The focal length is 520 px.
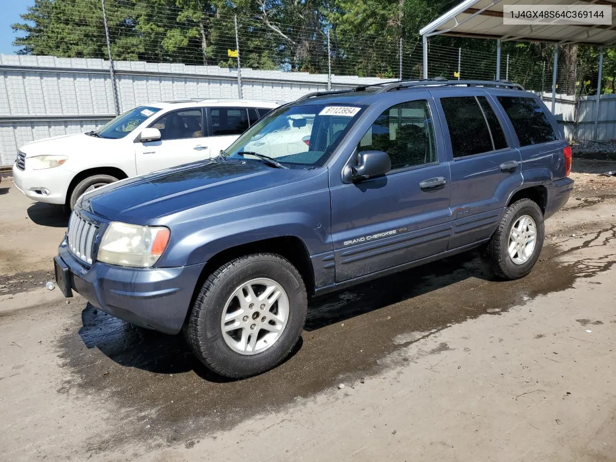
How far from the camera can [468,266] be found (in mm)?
5723

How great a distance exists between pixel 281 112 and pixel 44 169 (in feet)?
14.0

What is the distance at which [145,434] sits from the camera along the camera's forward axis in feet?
9.51

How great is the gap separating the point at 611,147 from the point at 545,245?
14432 millimetres

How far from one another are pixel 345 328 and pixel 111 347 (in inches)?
71.5

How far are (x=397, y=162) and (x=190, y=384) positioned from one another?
87.3 inches

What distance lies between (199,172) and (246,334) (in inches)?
51.6

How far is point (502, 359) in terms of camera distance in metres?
3.62

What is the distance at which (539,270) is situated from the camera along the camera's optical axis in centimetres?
549

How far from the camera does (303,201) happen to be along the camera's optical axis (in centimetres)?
351

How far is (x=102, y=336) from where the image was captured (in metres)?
4.16

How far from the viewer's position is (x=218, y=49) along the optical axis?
52.1 feet

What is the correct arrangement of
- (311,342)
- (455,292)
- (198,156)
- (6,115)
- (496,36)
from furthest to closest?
(496,36) → (6,115) → (198,156) → (455,292) → (311,342)

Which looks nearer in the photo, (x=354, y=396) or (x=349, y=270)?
(x=354, y=396)

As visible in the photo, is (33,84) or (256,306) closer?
(256,306)

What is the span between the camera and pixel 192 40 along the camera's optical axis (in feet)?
65.4

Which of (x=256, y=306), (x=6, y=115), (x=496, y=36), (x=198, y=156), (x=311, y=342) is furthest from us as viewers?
(x=496, y=36)

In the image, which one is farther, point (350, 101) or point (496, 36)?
point (496, 36)

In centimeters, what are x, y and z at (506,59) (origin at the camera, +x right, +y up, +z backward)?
(877, 756, -2309)

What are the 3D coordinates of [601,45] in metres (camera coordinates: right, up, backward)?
(9.67, 6.11, -17.20)

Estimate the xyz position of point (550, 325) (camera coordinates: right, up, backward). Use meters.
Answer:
(1.92, -0.75, -4.15)

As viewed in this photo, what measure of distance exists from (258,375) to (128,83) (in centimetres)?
1175

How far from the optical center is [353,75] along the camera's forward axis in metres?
18.5
